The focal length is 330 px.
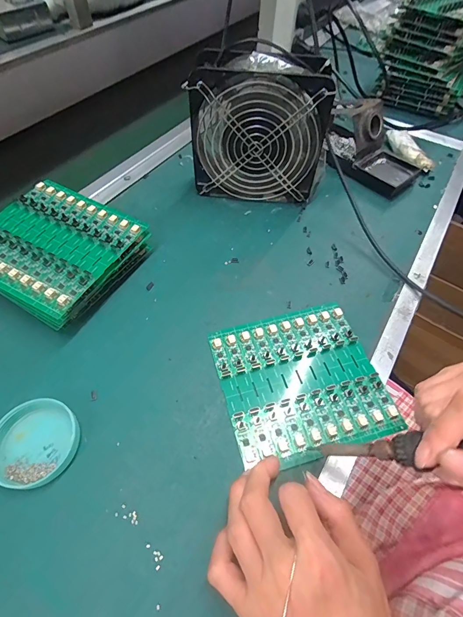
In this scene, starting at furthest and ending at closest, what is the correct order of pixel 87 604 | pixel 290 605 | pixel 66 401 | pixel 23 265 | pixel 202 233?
pixel 202 233 > pixel 23 265 > pixel 66 401 > pixel 87 604 > pixel 290 605

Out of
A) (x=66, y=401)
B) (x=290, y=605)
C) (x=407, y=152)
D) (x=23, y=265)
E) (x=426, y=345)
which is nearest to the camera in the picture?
(x=290, y=605)

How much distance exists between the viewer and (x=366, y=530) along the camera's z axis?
1.249ft

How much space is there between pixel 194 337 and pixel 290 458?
13.9 centimetres

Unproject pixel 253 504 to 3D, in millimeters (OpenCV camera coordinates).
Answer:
(14, 124, 212)

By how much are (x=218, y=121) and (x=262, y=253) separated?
5.98 inches

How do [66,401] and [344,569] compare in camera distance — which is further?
[66,401]

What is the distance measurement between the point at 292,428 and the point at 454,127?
597mm

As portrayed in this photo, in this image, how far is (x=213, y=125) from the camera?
1.218ft

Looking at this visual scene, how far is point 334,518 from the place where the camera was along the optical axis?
0.217 meters

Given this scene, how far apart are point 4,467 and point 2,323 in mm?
138

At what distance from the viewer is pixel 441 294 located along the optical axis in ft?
3.362

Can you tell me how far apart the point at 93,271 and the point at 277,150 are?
0.810 ft

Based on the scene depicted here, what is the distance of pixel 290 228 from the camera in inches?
16.66

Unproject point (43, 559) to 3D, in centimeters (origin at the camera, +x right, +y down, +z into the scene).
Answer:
(-13.0, 17.4, 23.2)

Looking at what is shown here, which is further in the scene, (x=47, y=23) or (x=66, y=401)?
(x=47, y=23)

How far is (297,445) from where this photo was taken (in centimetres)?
27.0

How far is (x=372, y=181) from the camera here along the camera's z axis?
460 millimetres

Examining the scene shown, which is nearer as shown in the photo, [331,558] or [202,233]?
[331,558]

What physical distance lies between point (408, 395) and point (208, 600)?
39.1cm

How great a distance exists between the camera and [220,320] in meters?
0.345

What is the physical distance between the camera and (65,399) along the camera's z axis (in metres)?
0.291

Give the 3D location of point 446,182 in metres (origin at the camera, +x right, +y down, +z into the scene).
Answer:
(0.307, -0.180, 0.479)
